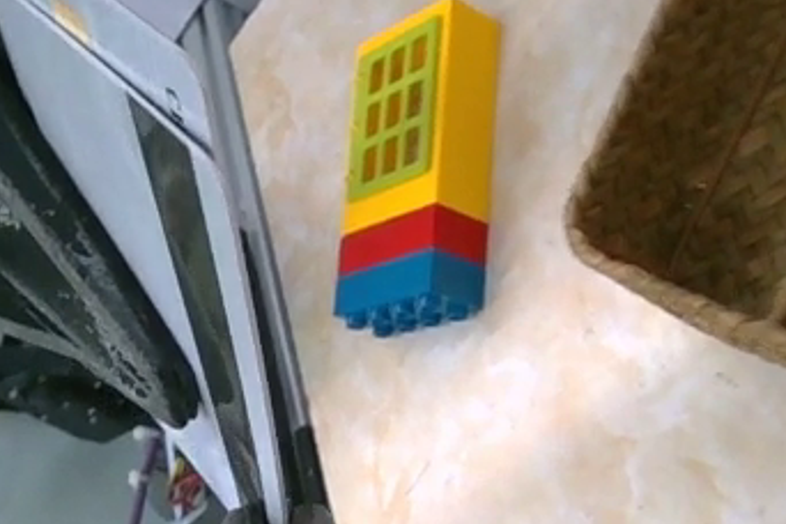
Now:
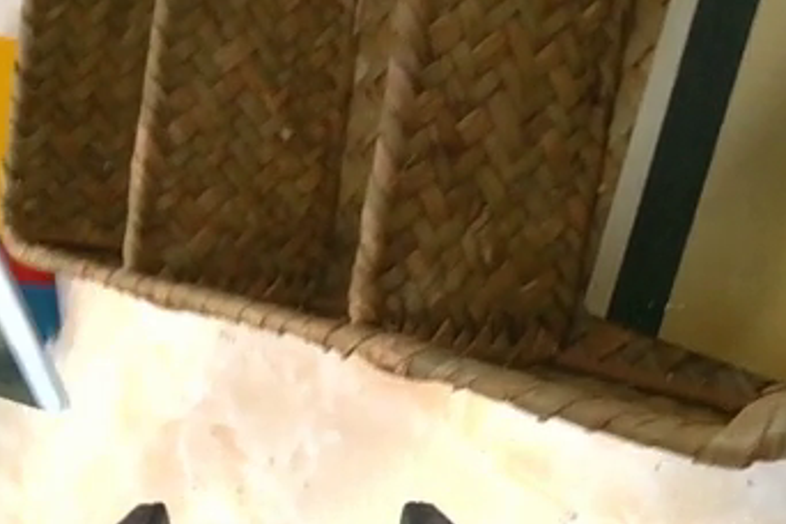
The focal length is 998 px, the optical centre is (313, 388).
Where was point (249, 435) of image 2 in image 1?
[733, 478]
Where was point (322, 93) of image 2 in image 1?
out of view
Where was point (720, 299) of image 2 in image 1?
out of view
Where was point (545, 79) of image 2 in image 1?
out of view
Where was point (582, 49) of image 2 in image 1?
out of view
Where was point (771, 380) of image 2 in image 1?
out of view
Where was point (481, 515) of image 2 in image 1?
out of view
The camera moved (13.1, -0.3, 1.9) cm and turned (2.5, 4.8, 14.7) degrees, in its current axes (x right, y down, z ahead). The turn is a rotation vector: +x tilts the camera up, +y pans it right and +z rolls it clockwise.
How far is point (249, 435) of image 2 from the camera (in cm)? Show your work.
In image 1: (733, 478)
Lens distortion: small
With the camera's turn undone = (733, 478) rotated by (-2.5, -4.8, -14.7) degrees = (654, 422)
Parallax in x = 654 - 249 = 405 px
Pixels from centre = 654 - 313 = 341 px
Depth = (focal length × move right - pixels from centre × move ahead) / parallax = (998 × 13.1 - 341 × 1.9) / 405 = (13073.8 - 647.9) / 405 = 12425.9 / 405 = 30.7 cm
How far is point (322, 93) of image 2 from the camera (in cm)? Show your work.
In image 1: out of view, so can't triangulate
Estimated depth ≈ 25.9 cm
